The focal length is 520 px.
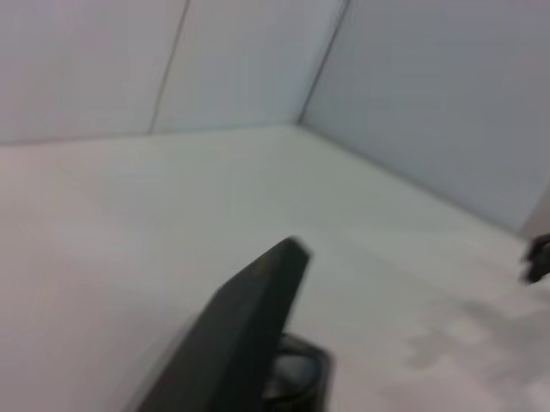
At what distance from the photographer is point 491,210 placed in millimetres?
806

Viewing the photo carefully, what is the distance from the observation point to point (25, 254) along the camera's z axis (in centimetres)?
31.3

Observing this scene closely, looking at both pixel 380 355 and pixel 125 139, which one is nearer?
pixel 380 355

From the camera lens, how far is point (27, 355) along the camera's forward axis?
9.80 inches

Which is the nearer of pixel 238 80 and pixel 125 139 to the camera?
pixel 125 139

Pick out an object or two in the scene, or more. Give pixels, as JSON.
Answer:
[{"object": "case lid", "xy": [258, 318]}]

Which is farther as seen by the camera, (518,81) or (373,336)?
(518,81)

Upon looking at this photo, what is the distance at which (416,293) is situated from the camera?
0.476 meters

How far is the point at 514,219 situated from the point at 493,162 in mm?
92

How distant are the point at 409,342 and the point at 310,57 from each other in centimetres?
54.5

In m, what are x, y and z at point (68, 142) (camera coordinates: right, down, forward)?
(-0.178, -0.058, 0.468)

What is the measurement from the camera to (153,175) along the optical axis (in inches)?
18.84

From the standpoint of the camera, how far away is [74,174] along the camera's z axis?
16.64 inches

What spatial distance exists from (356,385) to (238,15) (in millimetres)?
434

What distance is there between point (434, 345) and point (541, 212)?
0.496m

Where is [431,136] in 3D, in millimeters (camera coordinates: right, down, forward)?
(252, -113, 818)

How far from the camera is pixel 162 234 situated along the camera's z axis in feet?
1.292

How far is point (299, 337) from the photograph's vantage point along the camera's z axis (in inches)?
13.58
